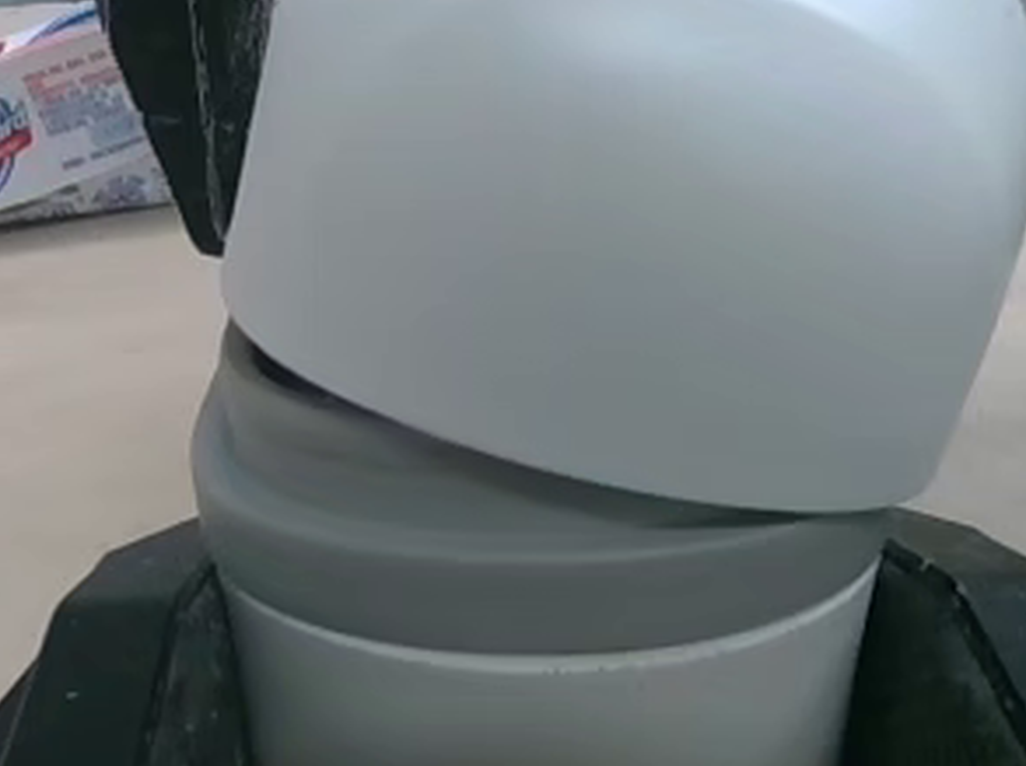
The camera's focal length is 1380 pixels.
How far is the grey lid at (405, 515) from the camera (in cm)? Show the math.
Real size ≈ 3.5 cm
Edge pixels: (195, 456), (774, 620)
Apparent size = √((774 - 195)² + (620 - 456)²) = 602 px
Distance = focal length × real size / apparent size = 1380 × 3.5 / 602 = 8.0 cm
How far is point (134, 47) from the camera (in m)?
0.085
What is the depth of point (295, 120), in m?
0.073
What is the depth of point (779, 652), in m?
0.076
